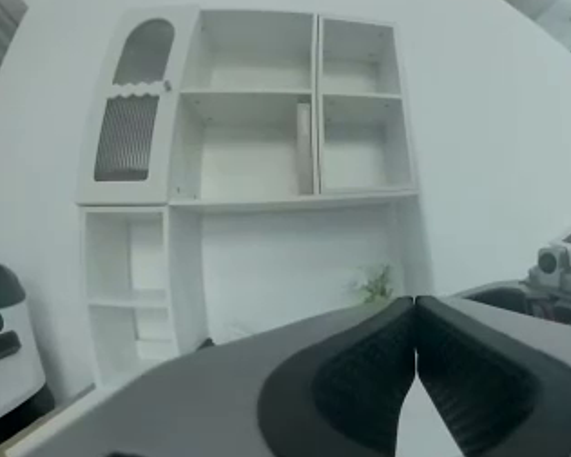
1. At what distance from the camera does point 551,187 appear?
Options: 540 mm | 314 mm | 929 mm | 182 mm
929 mm
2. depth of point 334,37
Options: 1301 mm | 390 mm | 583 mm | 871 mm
871 mm
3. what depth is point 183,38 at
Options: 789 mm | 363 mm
789 mm
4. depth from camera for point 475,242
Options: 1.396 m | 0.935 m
0.935 m
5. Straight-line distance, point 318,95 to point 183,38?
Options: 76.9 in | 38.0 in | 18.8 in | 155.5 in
18.8 in
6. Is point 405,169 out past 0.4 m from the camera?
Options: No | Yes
Yes
